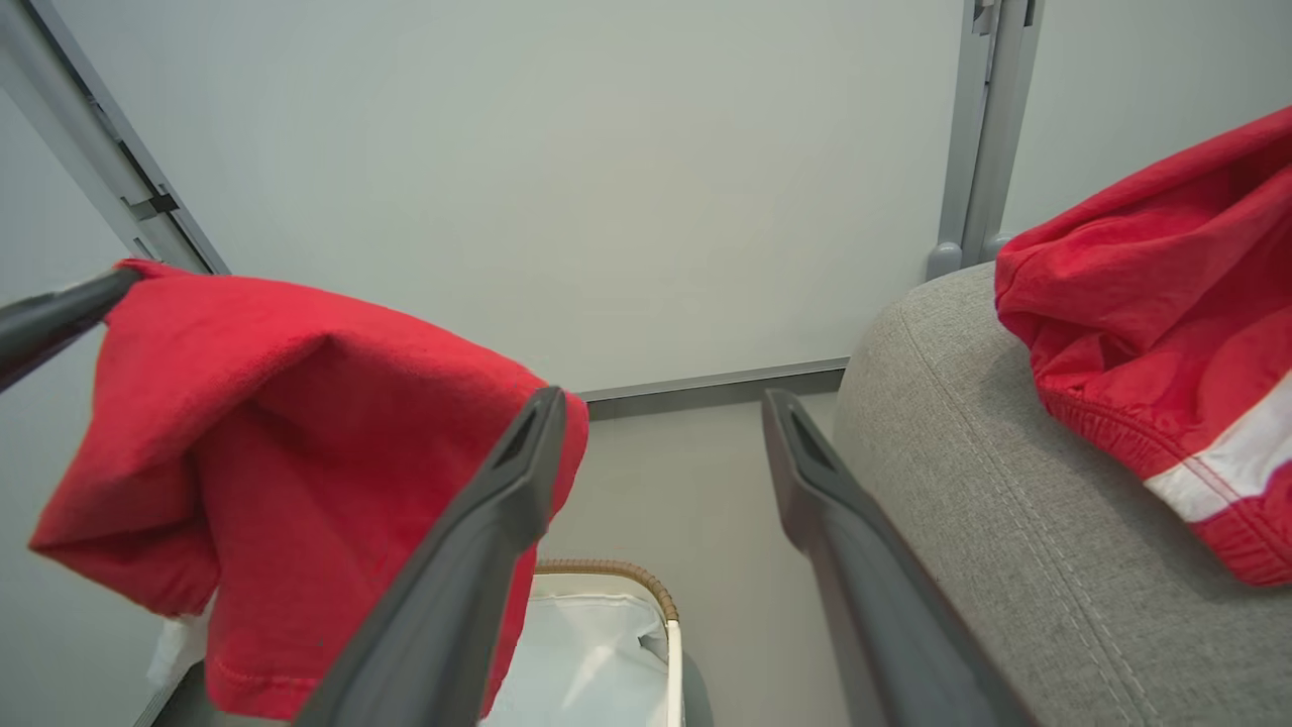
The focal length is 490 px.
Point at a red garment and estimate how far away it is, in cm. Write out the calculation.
Location: (274, 444)
Edge pixels: (125, 596), (351, 298)
Size in pixels = √((351 − 125)² + (596 − 298)²) = 374 px
True size ≈ 12.3 cm
Distance from the camera = focal length × true size ÷ size in pixels = 490 × 12.3 ÷ 374 = 16.1 cm
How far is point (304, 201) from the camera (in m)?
0.61
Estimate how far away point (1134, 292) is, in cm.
18.3
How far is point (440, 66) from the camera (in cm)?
51.5
